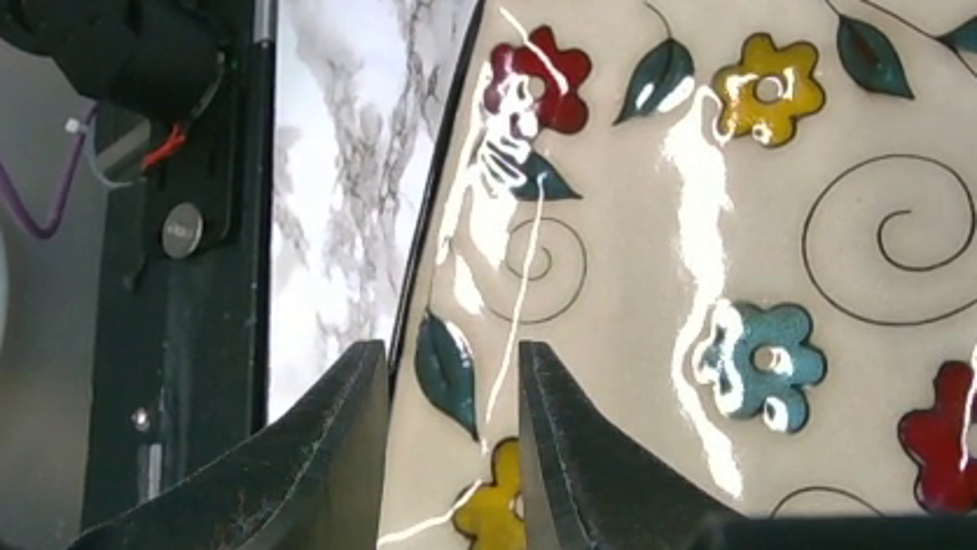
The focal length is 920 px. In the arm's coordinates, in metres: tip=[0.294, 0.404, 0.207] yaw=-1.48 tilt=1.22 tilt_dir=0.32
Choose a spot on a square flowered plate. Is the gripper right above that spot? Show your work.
Square flowered plate: at (842, 216)
Going straight down, the gripper lands at: (719, 423)
Error right in the image ≈ 0.040 m
Error up in the image ≈ 0.054 m
Image right, in the arm's axes = (cos(yaw), sin(yaw)) = (cos(-1.48), sin(-1.48)) = (0.091, -0.996)
Image up, in the arm's axes = (-sin(yaw), cos(yaw)) = (0.996, 0.091)
Move = error right · image right + error up · image up = 0.040 · (0.091, -0.996) + 0.054 · (0.996, 0.091) = (0.057, -0.035) m
Target = tip + move = (0.294, 0.404) + (0.057, -0.035) = (0.351, 0.369) m
Distance to move = √(0.057² + (-0.035)²) = 0.067 m
Lined up (within 0.02 m)? 0.067 ≥ 0.02, so no
